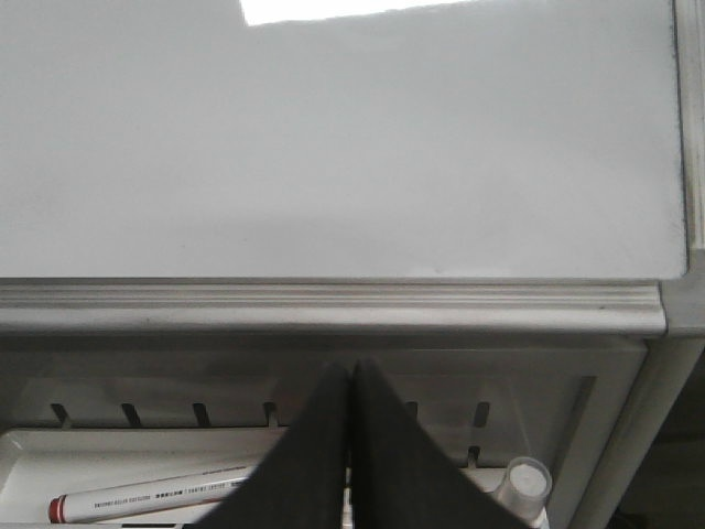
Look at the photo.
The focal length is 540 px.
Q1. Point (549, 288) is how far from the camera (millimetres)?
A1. Roughly 193 mm.

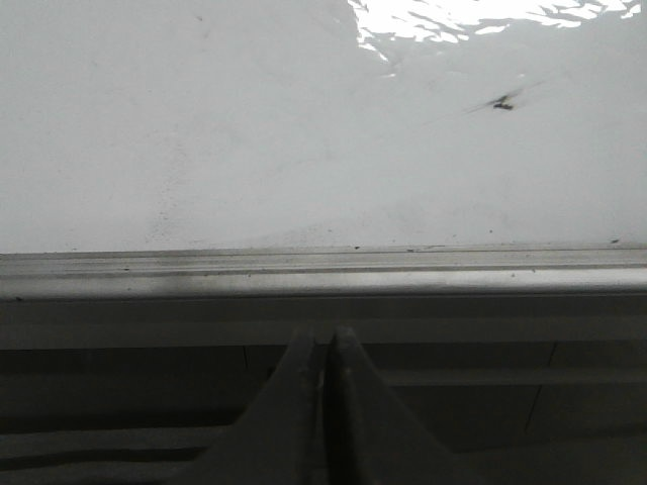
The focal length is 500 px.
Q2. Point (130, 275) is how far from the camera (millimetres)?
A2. Roughly 206 mm.

